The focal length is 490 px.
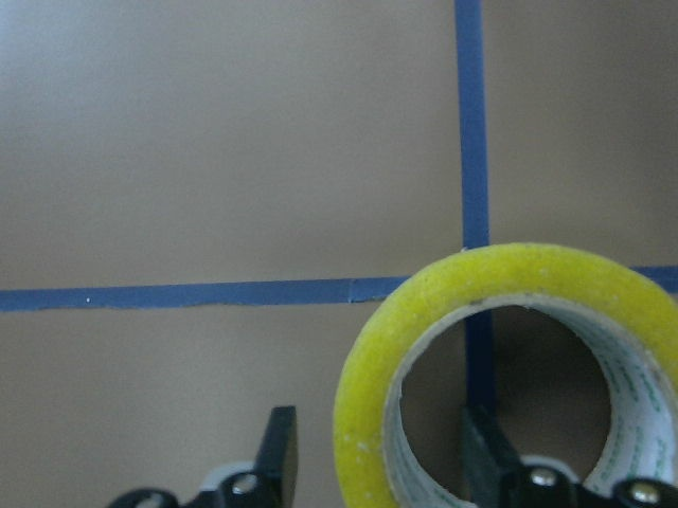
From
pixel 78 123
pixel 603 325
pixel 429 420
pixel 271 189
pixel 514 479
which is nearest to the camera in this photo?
pixel 514 479

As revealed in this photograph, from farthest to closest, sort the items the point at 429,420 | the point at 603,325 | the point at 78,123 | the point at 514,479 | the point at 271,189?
the point at 78,123
the point at 271,189
the point at 429,420
the point at 603,325
the point at 514,479

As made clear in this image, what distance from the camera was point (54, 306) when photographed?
0.224 meters

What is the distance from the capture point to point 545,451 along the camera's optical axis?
0.180 meters

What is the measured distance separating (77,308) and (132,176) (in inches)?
2.56

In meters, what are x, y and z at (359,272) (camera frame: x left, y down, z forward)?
(-0.008, 0.007, 0.200)

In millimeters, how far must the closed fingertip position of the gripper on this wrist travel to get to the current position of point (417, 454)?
38

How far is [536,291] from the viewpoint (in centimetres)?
13.9

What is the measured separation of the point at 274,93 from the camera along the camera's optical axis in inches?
8.47

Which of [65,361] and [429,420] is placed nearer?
[429,420]

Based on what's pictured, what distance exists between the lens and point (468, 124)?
0.199 m

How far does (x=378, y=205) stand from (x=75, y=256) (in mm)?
141

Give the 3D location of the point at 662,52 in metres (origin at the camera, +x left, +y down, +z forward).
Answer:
(-0.124, -0.078, 0.188)

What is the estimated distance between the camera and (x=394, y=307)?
0.144 meters

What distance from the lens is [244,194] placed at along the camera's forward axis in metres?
0.213

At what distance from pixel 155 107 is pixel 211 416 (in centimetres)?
14.0

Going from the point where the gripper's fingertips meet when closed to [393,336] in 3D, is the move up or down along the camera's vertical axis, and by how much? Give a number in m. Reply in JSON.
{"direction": "up", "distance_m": 0.035}

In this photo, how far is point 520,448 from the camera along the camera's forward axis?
182 millimetres

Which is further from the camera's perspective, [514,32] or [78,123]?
[78,123]

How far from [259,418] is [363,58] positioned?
0.157m

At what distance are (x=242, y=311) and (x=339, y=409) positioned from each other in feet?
0.260

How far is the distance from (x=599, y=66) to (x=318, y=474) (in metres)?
0.195

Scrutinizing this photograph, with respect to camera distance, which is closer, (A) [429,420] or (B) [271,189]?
(A) [429,420]

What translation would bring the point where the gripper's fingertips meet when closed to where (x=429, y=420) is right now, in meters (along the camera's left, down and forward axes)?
(-0.022, 0.006, 0.028)

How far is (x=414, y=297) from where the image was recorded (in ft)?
0.470

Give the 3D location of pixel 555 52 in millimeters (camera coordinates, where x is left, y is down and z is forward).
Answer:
(-86, -81, 195)

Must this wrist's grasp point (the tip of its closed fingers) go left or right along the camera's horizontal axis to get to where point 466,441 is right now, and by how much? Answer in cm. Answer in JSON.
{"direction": "right", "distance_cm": 2.7}
